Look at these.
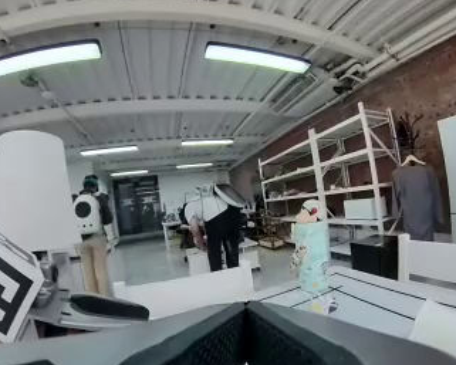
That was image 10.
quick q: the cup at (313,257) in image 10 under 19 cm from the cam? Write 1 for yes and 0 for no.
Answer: 0
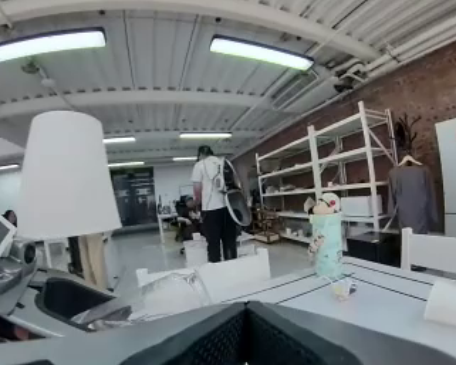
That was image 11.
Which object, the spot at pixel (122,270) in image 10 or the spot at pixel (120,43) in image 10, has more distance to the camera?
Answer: spot at pixel (122,270) in image 10
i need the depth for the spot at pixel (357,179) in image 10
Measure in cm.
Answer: 301
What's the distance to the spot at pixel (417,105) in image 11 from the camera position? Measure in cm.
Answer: 203
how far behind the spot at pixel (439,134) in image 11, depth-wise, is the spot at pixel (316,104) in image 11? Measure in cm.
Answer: 225
